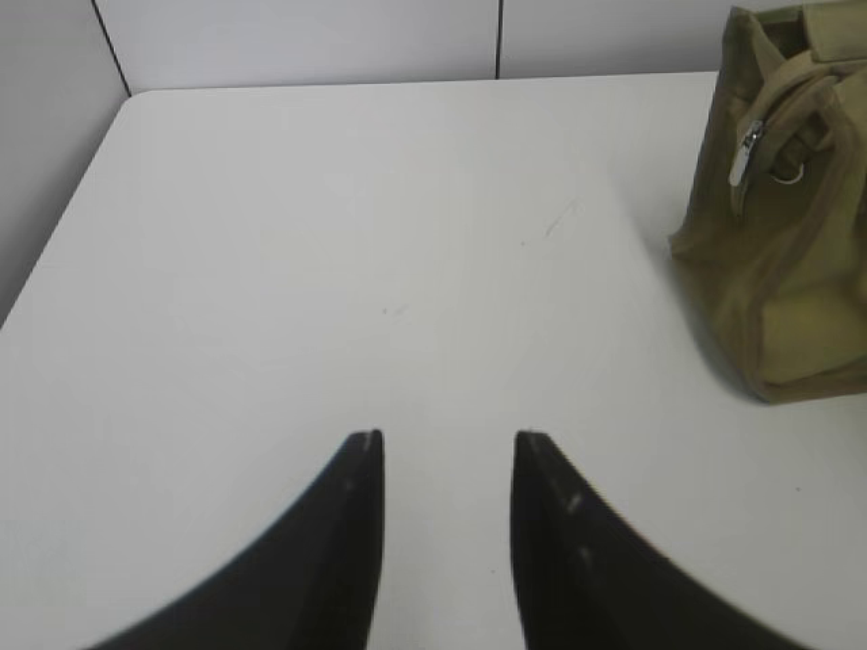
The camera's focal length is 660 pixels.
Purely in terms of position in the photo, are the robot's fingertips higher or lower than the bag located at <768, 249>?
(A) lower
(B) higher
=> (A)
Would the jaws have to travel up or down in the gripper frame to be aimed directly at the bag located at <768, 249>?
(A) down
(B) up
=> (A)
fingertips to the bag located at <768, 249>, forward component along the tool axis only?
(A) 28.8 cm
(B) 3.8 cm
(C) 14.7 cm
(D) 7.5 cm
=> (A)
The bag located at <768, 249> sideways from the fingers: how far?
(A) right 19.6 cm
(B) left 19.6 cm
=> (A)
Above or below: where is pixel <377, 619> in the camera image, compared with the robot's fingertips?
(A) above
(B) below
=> (B)
